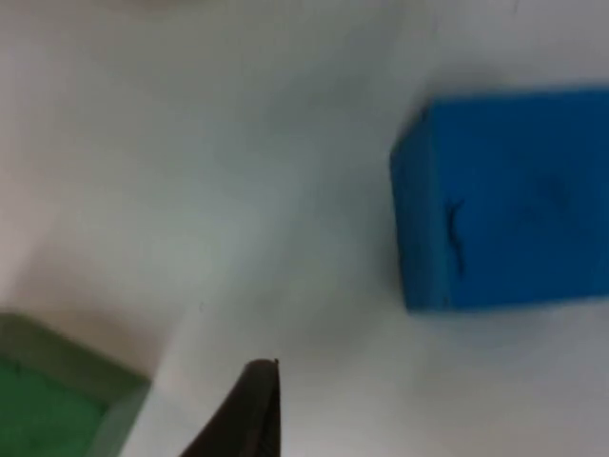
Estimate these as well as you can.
[request] Along the viewing direction, how far away is the spot at pixel (355,379)? Answer in a sentence.
[reply] The camera is separated from the spot at pixel (355,379) by 18.3 cm.
[request] The spot at pixel (122,131) to the spot at pixel (148,240), how far? Answer in a sentence.
[reply] The distance from the spot at pixel (122,131) to the spot at pixel (148,240) is 3.6 cm.
[request] What distance is the spot at pixel (324,22) from the camera at? Answer in a sentence.
[reply] The distance from the camera to the spot at pixel (324,22) is 19.5 cm.
[request] Can you tell how far the spot at pixel (462,62) is from the camera? Answer in a sentence.
[reply] The distance between the lens and the spot at pixel (462,62) is 19.6 cm.
[request] Depth estimate for the spot at pixel (122,131), please. Answer in a sentence.
[reply] In camera coordinates, the spot at pixel (122,131) has a depth of 18.7 cm.
[request] Give me the depth of the spot at pixel (225,307). Answer in a sentence.
[reply] The depth at the spot at pixel (225,307) is 18.3 cm.
